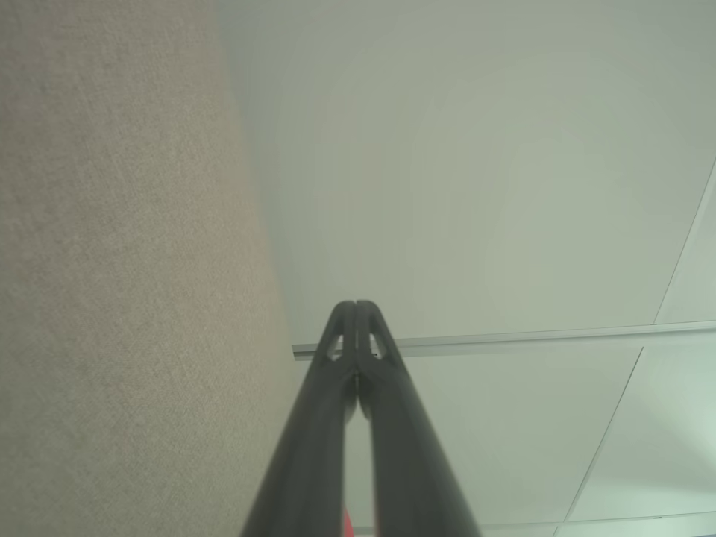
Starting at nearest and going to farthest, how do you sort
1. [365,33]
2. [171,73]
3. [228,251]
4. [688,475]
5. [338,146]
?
[171,73] < [228,251] < [365,33] < [338,146] < [688,475]

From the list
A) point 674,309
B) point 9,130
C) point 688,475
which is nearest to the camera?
point 9,130

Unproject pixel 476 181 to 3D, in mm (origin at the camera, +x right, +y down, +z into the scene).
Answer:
(211, -155, 654)

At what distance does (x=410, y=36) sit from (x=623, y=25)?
31.9 cm

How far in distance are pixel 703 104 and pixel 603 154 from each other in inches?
6.66

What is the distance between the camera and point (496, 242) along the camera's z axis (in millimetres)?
710

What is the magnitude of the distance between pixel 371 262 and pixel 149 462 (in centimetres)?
56.7

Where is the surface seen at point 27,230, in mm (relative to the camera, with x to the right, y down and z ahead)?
(-136, -15, 147)

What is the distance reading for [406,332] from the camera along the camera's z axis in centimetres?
82.5

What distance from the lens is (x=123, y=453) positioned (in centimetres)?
19.7

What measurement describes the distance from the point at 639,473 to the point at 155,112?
1365mm

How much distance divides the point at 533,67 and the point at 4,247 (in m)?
0.662

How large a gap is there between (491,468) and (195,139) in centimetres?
111.1

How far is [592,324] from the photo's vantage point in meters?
0.785

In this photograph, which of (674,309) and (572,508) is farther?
(572,508)

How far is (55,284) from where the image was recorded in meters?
0.160

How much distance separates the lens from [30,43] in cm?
14.7

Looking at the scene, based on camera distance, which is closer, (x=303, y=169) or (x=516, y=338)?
(x=303, y=169)

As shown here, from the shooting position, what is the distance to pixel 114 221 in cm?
19.4

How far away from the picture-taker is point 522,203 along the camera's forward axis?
26.28 inches

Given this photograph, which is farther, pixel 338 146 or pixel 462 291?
pixel 462 291

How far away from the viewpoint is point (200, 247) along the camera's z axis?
28.0cm

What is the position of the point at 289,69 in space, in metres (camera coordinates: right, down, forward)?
(-0.111, -0.321, 0.583)
